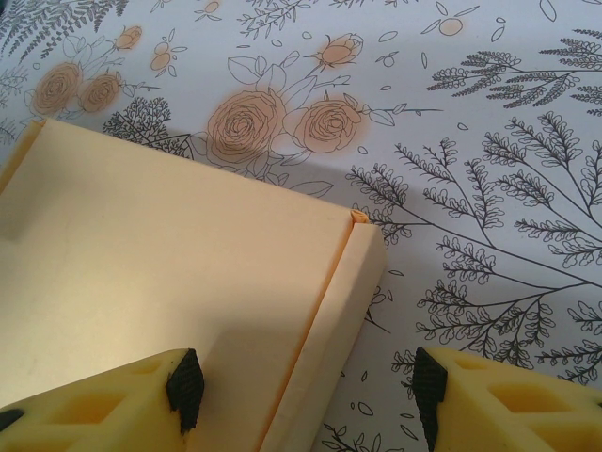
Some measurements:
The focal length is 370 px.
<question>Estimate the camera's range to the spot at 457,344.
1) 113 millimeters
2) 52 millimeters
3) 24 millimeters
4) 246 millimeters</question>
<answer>1)</answer>
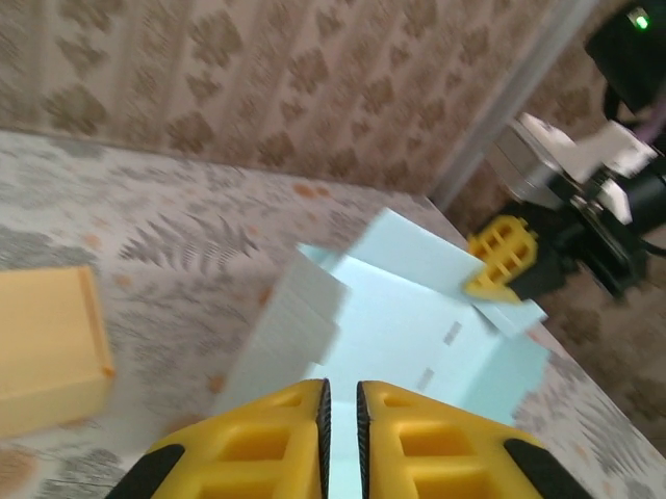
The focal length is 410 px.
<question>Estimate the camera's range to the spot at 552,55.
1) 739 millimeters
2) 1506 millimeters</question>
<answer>1)</answer>
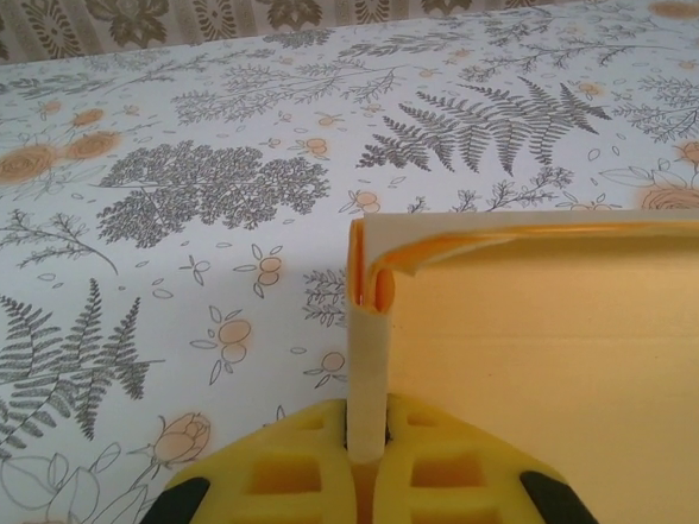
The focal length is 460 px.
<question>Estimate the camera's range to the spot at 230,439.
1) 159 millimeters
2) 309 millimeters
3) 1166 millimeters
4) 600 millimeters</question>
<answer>1)</answer>
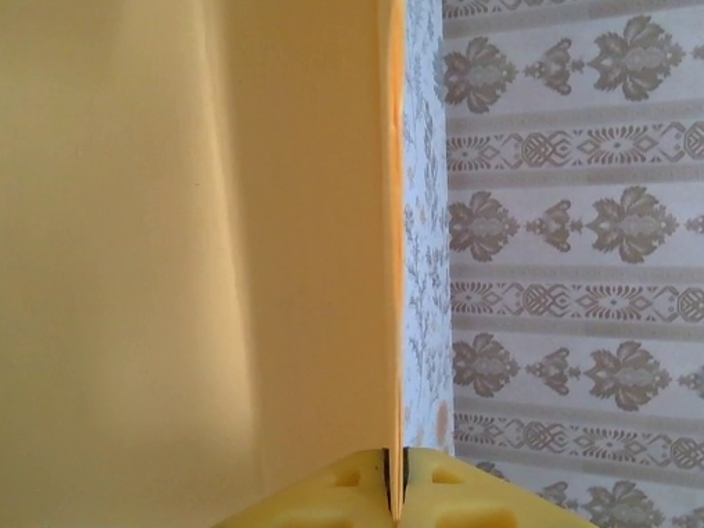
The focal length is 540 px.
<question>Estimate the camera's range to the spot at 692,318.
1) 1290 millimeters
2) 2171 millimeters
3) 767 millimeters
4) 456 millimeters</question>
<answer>4)</answer>
